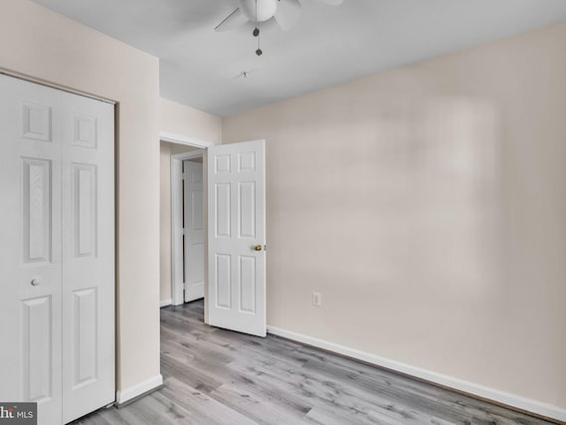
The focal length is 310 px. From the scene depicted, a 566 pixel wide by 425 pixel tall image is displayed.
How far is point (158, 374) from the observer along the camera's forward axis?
229cm

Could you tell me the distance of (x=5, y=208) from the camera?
1.62 metres

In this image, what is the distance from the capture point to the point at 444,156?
2235 millimetres

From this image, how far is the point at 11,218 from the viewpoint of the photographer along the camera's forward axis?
1.64 meters

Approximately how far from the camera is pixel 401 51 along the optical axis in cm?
219

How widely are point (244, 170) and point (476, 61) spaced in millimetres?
2146

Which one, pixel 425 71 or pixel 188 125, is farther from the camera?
pixel 188 125

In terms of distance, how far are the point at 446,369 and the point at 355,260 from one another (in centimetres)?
101

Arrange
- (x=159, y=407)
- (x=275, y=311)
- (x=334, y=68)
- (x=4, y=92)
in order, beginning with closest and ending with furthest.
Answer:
(x=4, y=92), (x=159, y=407), (x=334, y=68), (x=275, y=311)

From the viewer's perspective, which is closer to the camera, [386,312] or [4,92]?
[4,92]

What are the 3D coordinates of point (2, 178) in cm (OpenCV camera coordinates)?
(-144, -17, 161)

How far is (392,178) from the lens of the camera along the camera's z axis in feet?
8.16

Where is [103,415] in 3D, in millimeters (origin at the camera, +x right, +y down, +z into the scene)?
(-1117, 1268, 1955)

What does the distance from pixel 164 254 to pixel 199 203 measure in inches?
34.5

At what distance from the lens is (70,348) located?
6.11 ft

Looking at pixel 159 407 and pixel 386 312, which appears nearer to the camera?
pixel 159 407

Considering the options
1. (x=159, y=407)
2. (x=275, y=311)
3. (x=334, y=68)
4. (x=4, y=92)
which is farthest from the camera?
(x=275, y=311)

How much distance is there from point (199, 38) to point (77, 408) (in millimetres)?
2412

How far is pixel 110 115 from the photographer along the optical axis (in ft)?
6.77

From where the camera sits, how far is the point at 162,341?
3.06m

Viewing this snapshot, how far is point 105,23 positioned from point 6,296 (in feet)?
5.34

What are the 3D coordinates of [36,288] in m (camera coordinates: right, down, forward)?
(-1.36, 0.42, 1.73)

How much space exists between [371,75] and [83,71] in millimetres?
2083
